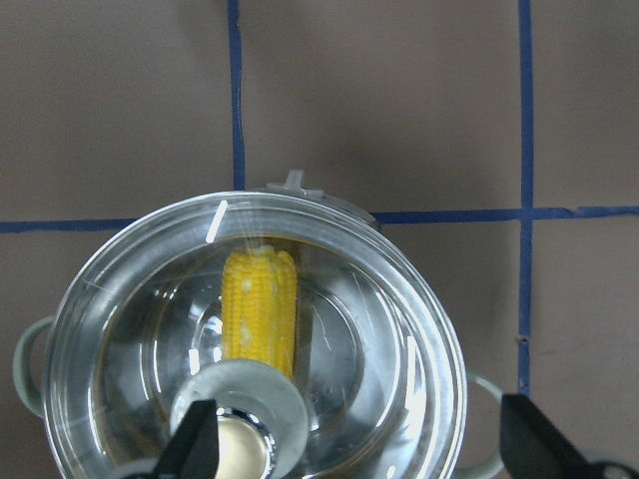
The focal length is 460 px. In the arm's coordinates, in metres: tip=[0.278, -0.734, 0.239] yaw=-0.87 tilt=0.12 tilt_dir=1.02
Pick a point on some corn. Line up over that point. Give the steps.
Corn: pixel (258, 276)
Where the gripper would land: (349, 315)
Error right in the picture ≈ -0.060 m
Error up in the picture ≈ 0.037 m
Picture right, in the arm's axes = (cos(yaw), sin(yaw)) = (cos(-0.87), sin(-0.87)) = (0.645, -0.764)
Picture up, in the arm's axes = (-sin(yaw), cos(yaw)) = (0.764, 0.645)
Move = error right × picture right + error up × picture up = -0.060 × (0.645, -0.764) + 0.037 × (0.764, 0.645) = (-0.010, 0.070) m
New position = tip + move = (0.278, -0.734) + (-0.010, 0.070) = (0.268, -0.664) m
Distance to move = √((-0.010)² + 0.070²) = 0.071 m
Lined up already (within 0.02 m)? 0.071 ≥ 0.02, so no
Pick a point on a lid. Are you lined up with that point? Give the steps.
Lid: pixel (369, 354)
Where the gripper would land: (349, 315)
Error right in the picture ≈ 0.015 m
Error up in the picture ≈ -0.030 m
Picture right, in the arm's axes = (cos(yaw), sin(yaw)) = (cos(-0.87), sin(-0.87)) = (0.645, -0.764)
Picture up, in the arm's axes = (-sin(yaw), cos(yaw)) = (0.764, 0.645)
Move = error right × picture right + error up × picture up = 0.015 × (0.645, -0.764) + (-0.030) × (0.764, 0.645) = (-0.013, -0.031) m
New position = tip + move = (0.278, -0.734) + (-0.013, -0.031) = (0.265, -0.765) m
Distance to move = √((-0.013)² + (-0.031)²) = 0.034 m
Lined up (within 0.02 m)? 0.034 ≥ 0.02, so no
